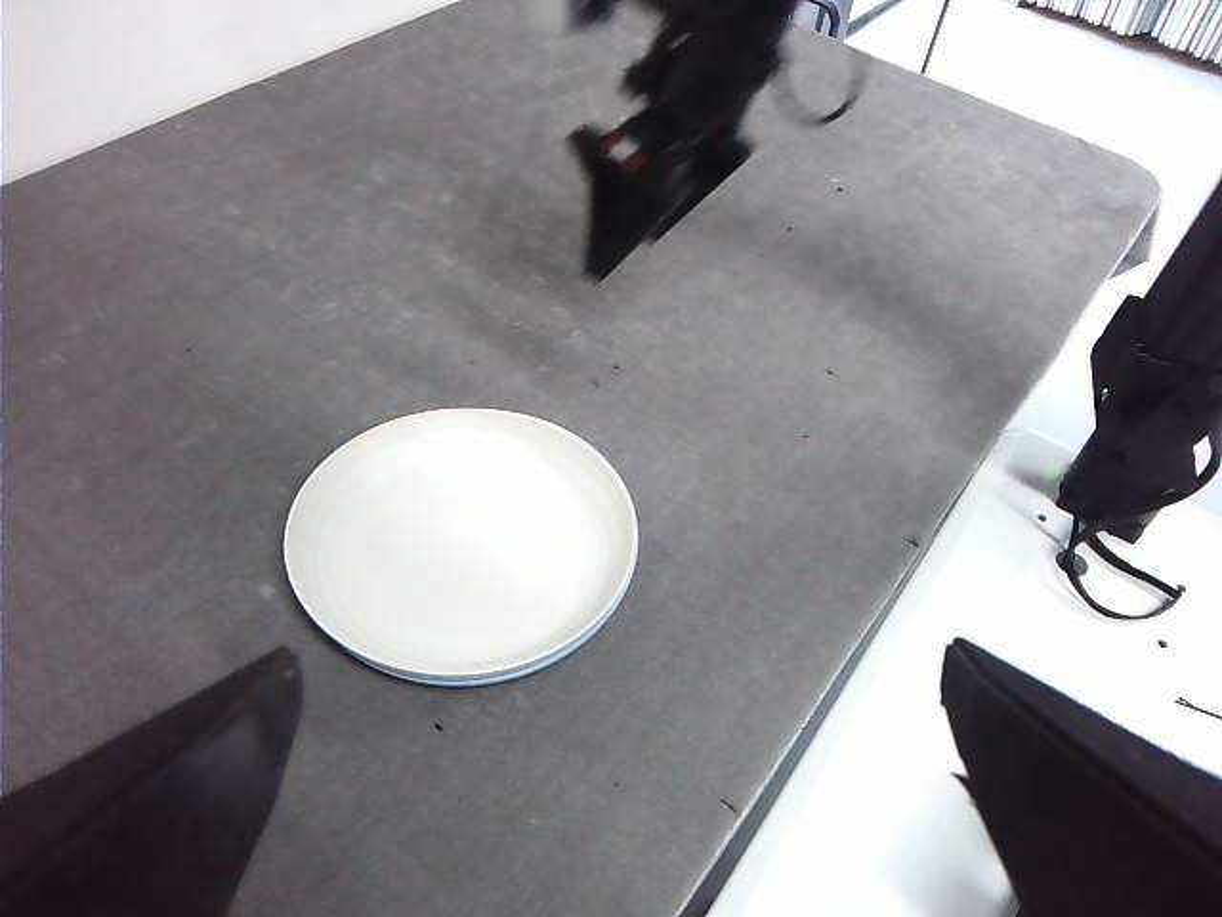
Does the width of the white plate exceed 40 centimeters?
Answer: No
